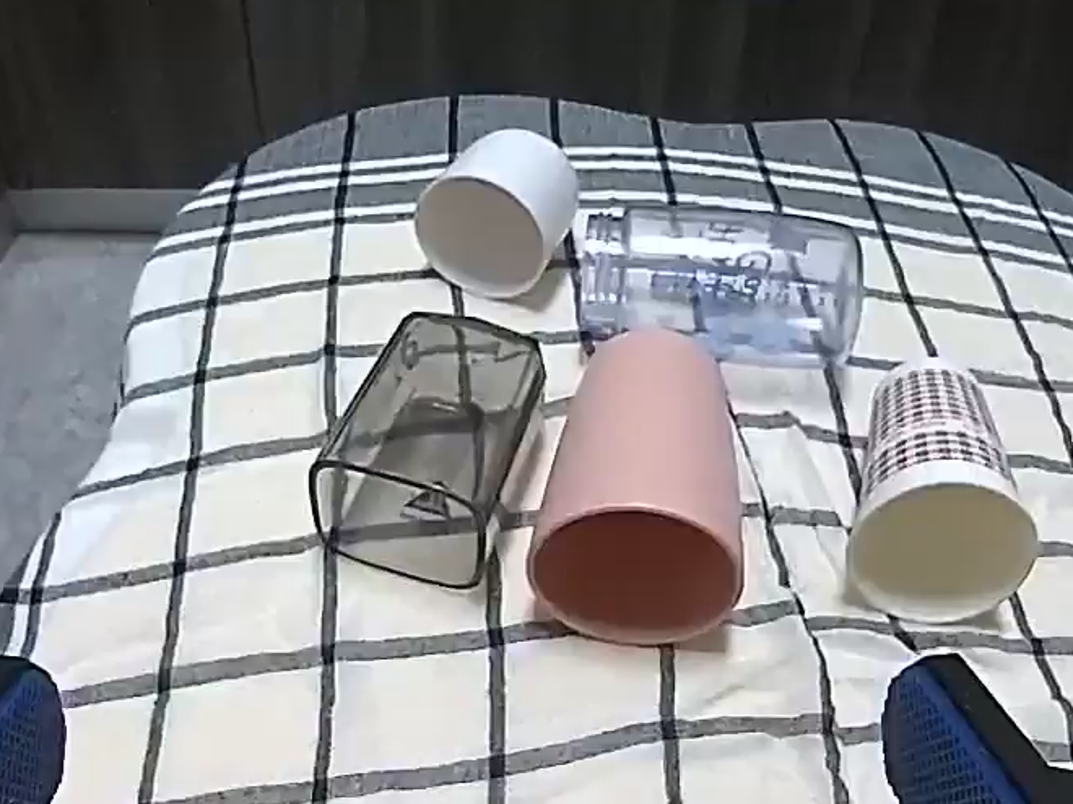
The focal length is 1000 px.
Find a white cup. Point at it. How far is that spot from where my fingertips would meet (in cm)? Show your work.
Where the fingertips would meet: at (471, 641), depth ≈ 13.1 cm
White cup: at (498, 213), depth ≈ 45.2 cm
Forward = object depth - fingertip depth = 45.2 - 13.1 = 32.1 cm
Right of the fingertips ≈ 1.2 cm
Down from the fingertips ≈ -11.2 cm
Straight-line distance = √(forward² + right² + down²) = √(32.1² + 1.2² + (-11.2)²) = 34.0 cm
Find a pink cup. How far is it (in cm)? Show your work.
Location: (633, 551)
Opposite edges: (635, 330), (635, 644)
Size in the image = 644 - 330 = 314 px
True size ≈ 11.8 cm
Depth = focal length · true size / size in the image = 1000 · 11.8 / 314 = 37.6 cm
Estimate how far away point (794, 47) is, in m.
1.012
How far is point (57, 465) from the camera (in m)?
1.045
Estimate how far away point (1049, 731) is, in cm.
31.2
